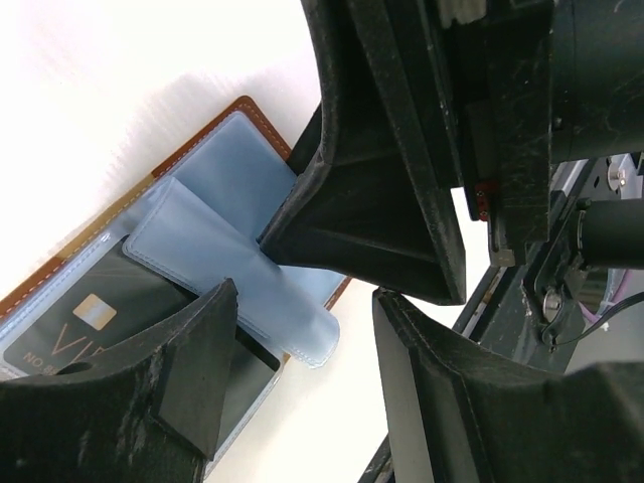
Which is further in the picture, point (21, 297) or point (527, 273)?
point (527, 273)

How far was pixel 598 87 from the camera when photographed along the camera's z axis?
0.08 meters

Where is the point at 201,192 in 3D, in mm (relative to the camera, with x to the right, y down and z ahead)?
(-48, -21, 154)

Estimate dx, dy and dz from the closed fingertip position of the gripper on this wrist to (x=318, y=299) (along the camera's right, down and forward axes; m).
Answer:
(0.003, 0.006, 0.038)

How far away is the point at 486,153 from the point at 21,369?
14.7 cm

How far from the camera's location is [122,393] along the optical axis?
63mm

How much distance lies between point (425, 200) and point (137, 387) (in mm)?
69

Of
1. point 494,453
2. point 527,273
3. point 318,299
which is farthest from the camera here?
point 527,273

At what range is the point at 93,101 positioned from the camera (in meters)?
0.14

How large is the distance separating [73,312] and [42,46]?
9.1 cm

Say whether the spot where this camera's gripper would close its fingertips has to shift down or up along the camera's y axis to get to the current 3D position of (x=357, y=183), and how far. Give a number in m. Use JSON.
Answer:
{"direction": "up", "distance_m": 0.036}

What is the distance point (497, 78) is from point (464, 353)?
5.4 cm

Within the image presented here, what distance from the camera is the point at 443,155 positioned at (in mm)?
78

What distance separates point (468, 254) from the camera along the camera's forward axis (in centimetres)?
27.8

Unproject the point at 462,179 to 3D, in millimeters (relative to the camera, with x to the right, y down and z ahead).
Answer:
(29, -14, 83)

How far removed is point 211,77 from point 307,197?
0.283 feet

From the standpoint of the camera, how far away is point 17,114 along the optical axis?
12.9 cm

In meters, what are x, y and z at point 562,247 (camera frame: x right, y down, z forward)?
(0.212, 0.001, 0.347)

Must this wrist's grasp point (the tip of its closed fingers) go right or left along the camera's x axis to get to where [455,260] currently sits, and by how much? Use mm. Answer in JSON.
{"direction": "right", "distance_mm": 42}

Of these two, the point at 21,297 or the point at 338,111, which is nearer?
the point at 338,111

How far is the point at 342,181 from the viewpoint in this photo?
0.11 meters

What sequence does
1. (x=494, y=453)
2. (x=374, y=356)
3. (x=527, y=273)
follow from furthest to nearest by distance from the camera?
(x=527, y=273)
(x=374, y=356)
(x=494, y=453)

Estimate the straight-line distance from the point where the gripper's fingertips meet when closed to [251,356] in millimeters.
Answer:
38

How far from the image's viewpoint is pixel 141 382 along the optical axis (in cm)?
7.0

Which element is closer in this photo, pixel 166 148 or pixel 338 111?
pixel 338 111

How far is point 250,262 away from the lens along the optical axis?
153mm

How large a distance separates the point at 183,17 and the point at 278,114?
0.05 meters
